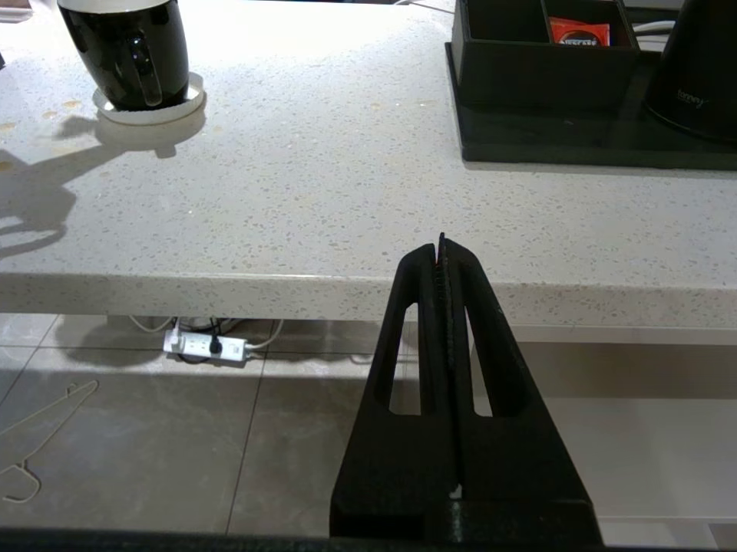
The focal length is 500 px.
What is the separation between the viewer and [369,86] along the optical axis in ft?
1.64

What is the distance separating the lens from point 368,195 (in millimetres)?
361

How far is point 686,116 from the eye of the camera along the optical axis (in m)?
0.42

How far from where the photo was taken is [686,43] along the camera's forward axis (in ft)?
1.33

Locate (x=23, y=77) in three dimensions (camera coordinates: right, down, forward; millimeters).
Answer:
(-355, -206, 520)

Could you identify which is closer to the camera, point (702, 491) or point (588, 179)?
point (588, 179)

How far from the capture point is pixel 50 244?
32.5 centimetres

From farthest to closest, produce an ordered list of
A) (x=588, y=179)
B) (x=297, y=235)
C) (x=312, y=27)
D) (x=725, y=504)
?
(x=312, y=27)
(x=725, y=504)
(x=588, y=179)
(x=297, y=235)

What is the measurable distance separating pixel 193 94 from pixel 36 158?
0.448 ft

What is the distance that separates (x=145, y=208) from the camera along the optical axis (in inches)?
13.93

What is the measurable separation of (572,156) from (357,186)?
0.573ft

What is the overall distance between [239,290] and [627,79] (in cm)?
38.5

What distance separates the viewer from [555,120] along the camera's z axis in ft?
1.43

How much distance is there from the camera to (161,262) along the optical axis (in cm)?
30.9

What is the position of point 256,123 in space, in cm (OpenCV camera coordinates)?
(-10.0, -13.8, 44.5)

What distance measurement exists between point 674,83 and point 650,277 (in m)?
0.24

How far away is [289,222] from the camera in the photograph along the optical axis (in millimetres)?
338

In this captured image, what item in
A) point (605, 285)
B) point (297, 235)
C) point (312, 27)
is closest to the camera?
point (605, 285)

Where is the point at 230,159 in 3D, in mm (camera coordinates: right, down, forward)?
(-110, -95, 402)

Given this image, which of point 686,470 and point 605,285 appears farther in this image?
point 686,470

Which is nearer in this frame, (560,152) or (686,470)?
(560,152)

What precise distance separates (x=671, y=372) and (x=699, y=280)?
1.478 feet

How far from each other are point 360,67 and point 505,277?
0.35 meters
